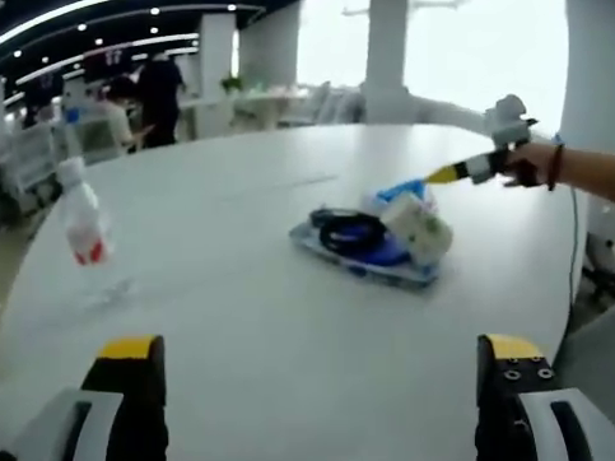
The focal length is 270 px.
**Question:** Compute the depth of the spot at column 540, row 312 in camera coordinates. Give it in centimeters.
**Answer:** 25.2 cm

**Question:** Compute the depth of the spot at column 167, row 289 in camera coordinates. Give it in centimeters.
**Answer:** 29.6 cm

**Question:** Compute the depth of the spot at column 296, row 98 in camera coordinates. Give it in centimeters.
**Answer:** 308.0 cm

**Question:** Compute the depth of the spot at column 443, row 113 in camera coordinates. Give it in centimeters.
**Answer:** 220.7 cm

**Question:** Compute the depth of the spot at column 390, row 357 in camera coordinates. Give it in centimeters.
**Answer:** 23.0 cm

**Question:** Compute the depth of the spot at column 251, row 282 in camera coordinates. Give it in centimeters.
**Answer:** 31.8 cm

